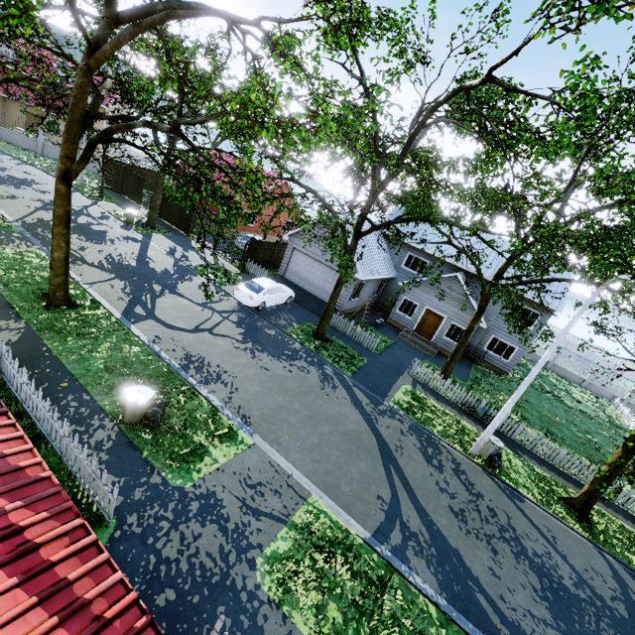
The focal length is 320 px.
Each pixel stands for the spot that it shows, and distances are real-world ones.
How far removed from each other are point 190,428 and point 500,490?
11985 millimetres

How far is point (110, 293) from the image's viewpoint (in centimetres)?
1441

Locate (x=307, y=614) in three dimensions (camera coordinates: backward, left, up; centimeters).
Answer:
(-631, 21, -591)

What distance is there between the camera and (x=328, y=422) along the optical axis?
1220 centimetres

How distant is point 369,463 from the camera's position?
1104 centimetres

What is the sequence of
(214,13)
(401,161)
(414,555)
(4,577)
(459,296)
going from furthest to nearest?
1. (459,296)
2. (401,161)
3. (214,13)
4. (414,555)
5. (4,577)

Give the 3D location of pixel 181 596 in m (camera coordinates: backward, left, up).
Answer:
(-5.88, 2.52, -5.17)

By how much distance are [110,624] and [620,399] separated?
4210cm

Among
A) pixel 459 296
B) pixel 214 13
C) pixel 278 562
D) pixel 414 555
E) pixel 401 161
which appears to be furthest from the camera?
pixel 459 296

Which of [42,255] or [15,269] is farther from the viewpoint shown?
[42,255]

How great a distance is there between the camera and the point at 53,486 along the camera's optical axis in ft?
11.3

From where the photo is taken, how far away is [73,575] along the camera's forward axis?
9.28 feet

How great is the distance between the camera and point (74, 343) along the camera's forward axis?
10.6m

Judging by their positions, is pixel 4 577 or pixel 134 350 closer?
pixel 4 577

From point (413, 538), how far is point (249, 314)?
42.4 ft

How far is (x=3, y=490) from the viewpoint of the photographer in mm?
3164

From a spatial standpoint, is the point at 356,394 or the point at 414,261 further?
the point at 414,261

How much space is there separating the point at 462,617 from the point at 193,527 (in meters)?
6.78

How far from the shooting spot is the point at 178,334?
13516 millimetres

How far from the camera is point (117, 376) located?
10.1 metres

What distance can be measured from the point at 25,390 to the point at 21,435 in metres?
5.23

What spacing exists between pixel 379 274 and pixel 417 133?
40.7ft

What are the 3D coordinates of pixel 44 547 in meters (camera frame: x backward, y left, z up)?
(-2.93, 2.52, -2.12)
